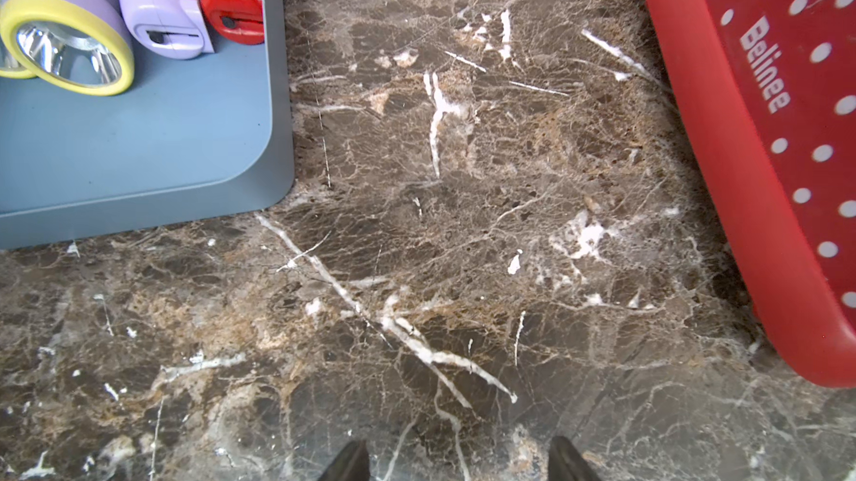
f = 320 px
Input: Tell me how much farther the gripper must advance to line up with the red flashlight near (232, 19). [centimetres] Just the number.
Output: 16.9
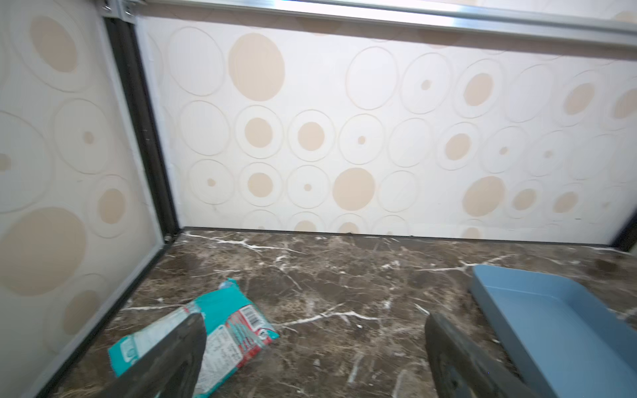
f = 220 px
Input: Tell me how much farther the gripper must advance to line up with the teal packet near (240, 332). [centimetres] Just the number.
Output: 12.1
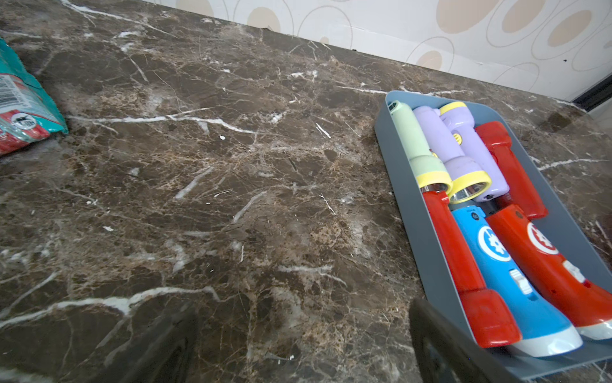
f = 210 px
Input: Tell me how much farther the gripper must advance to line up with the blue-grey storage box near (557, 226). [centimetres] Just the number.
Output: 13.4
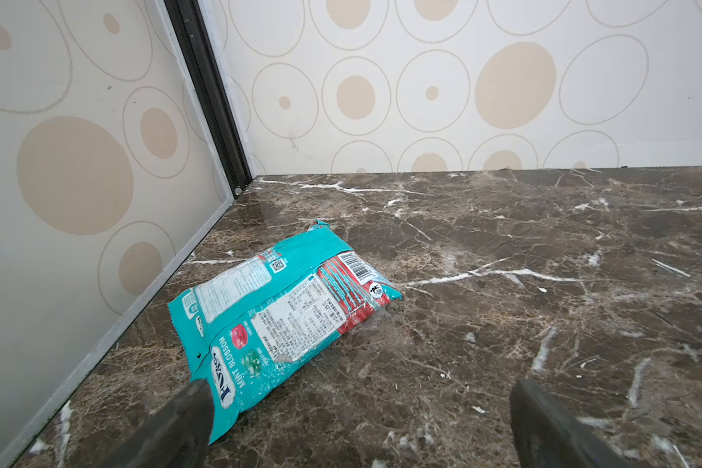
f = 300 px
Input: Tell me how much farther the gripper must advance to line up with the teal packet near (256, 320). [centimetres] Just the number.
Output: 11.1
